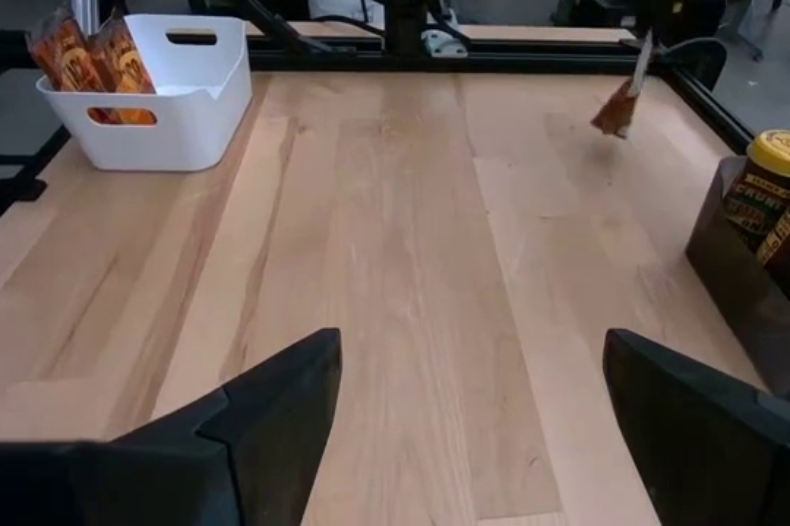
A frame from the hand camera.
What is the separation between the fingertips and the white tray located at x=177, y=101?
It measures 40.9 cm.
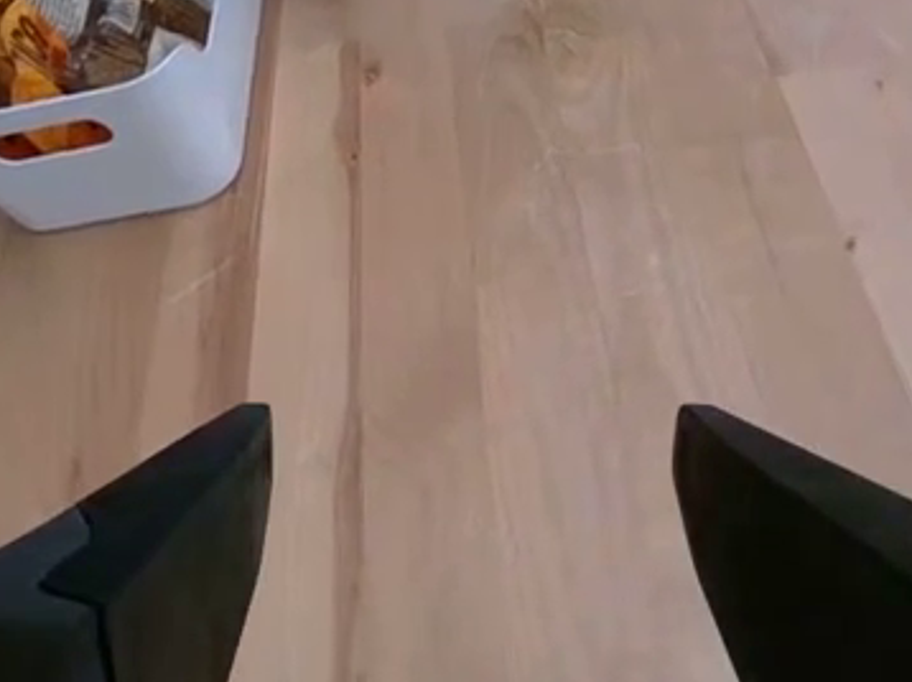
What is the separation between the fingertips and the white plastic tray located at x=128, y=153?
It measures 29.0 cm.
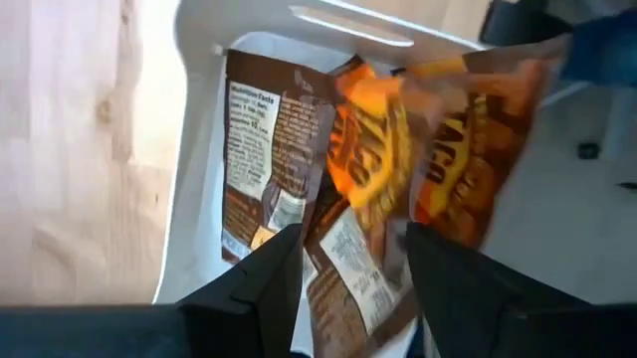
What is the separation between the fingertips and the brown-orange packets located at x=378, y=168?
It measures 3.4 cm.
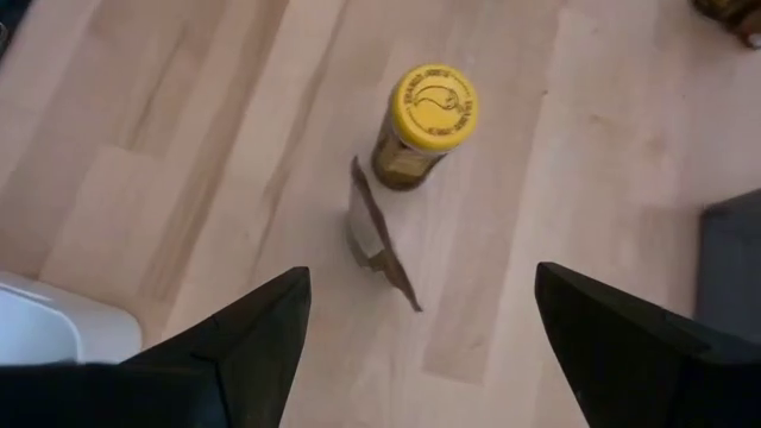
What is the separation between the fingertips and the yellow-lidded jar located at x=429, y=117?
It measures 12.2 cm.
